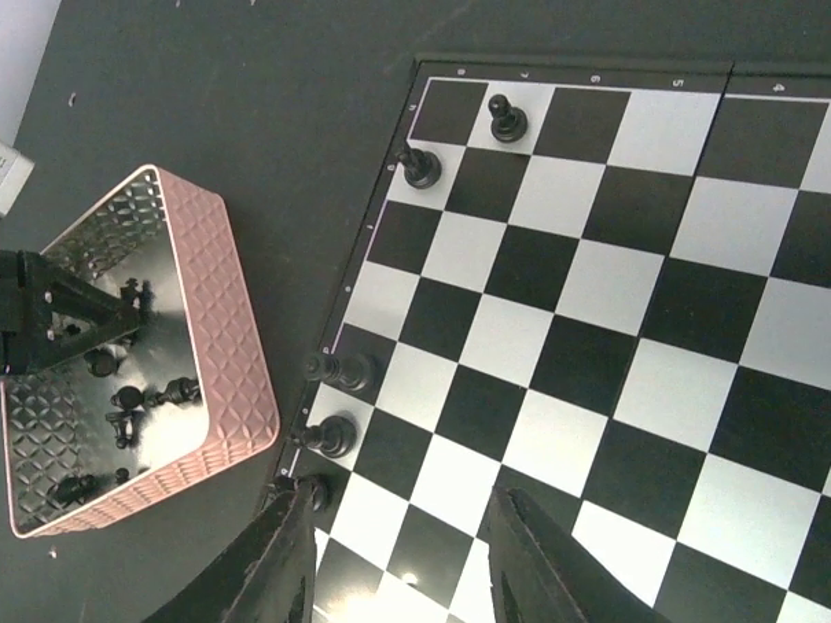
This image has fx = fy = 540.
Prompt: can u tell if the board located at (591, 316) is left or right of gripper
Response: right

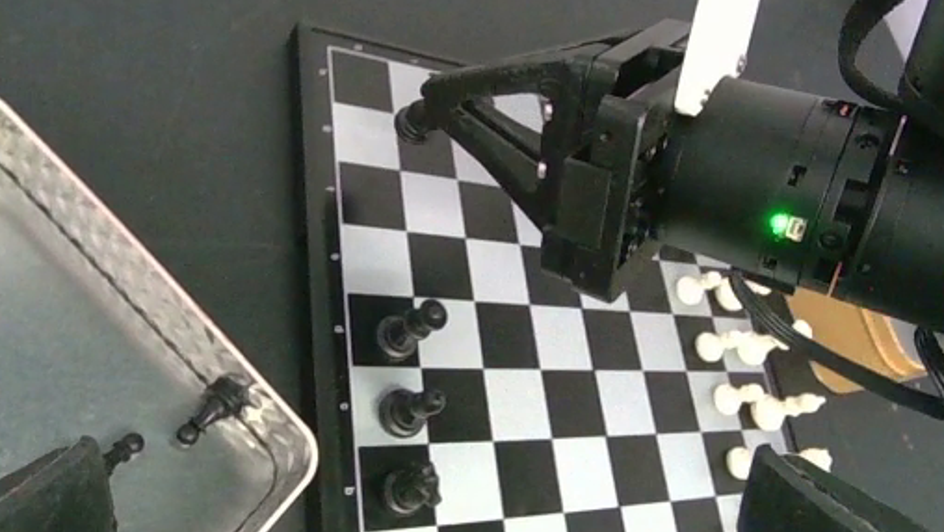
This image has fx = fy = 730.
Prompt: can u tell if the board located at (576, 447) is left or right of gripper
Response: right

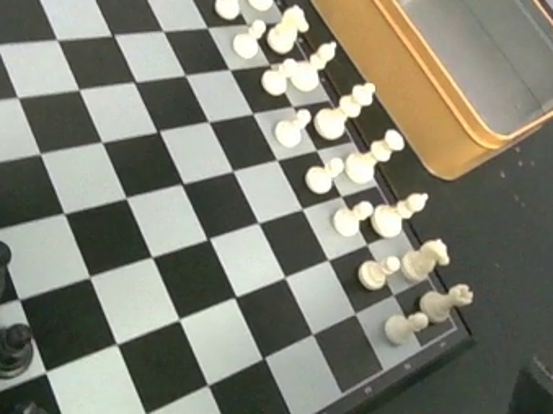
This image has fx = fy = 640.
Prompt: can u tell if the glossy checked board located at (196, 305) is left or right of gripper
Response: left

